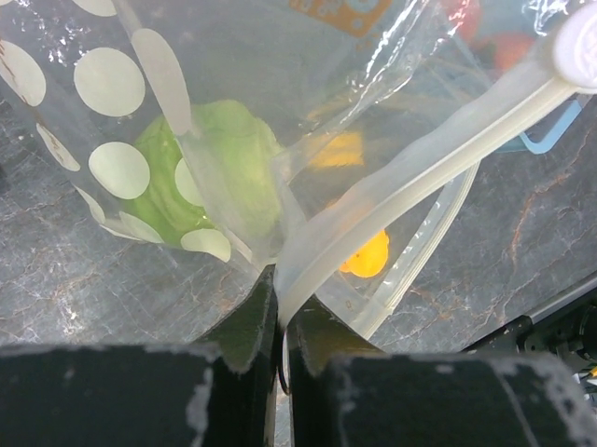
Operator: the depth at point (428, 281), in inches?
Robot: It's 14.7 in away.
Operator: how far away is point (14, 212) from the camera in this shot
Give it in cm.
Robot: Its depth is about 25.1 cm.
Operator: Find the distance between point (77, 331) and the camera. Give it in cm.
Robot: Maybe 26.7 cm.
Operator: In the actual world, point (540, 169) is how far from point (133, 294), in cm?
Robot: My estimate is 40.7 cm.
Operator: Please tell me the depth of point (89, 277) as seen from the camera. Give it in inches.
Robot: I'd estimate 10.6 in.
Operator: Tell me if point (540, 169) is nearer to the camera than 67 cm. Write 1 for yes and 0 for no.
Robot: 1
